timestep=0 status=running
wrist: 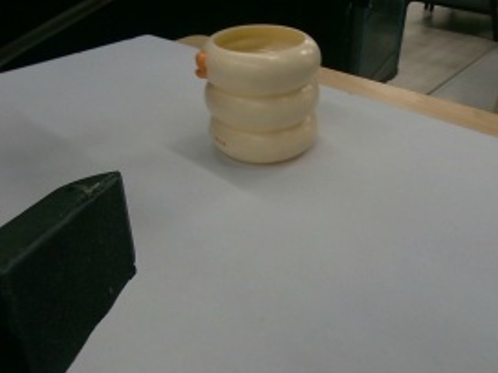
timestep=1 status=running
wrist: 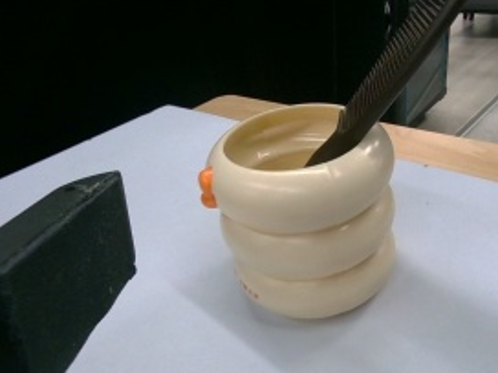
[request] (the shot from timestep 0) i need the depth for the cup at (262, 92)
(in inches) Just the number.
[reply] 12
